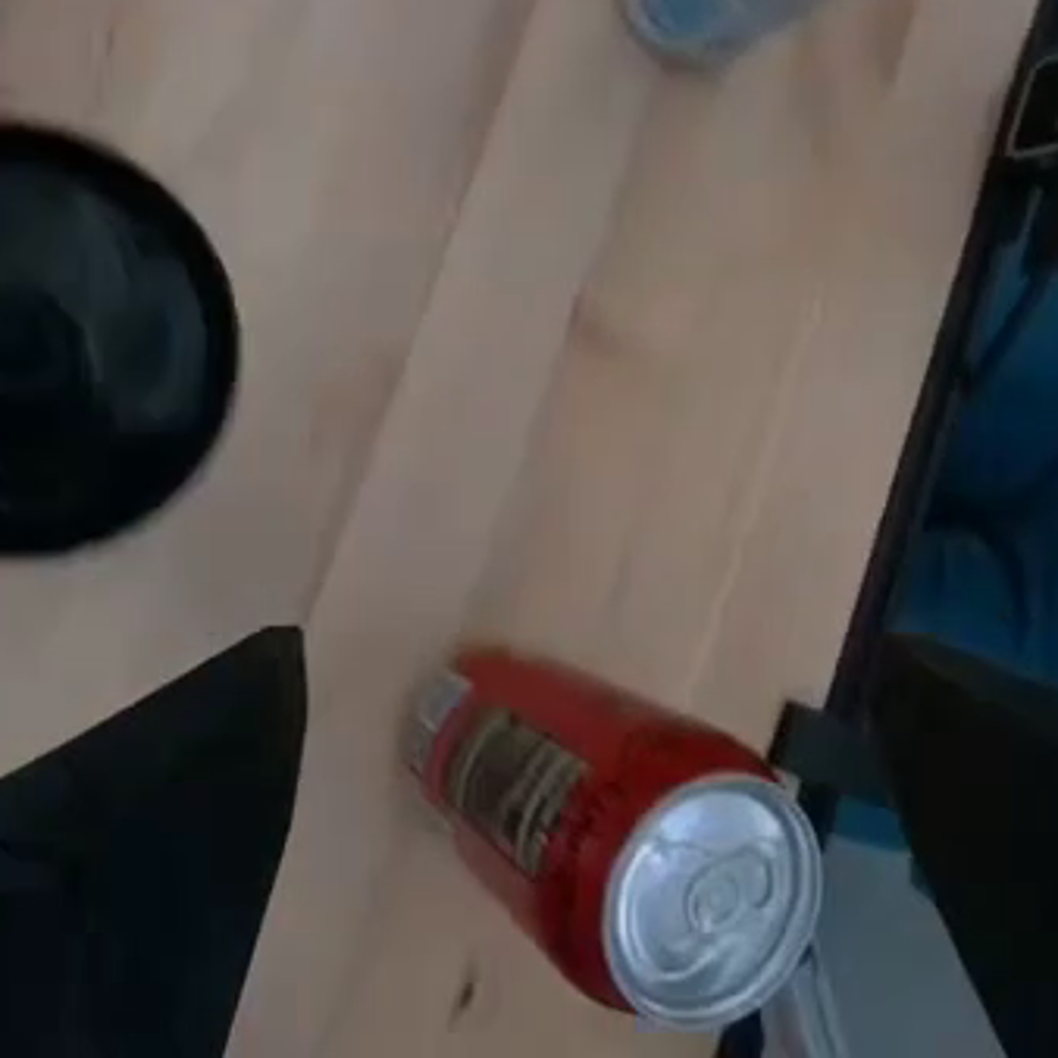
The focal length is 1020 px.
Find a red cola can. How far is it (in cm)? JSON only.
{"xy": [630, 827], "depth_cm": 20.7}
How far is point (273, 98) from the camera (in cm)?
28.7
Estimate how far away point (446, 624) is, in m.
0.316
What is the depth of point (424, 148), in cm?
30.6
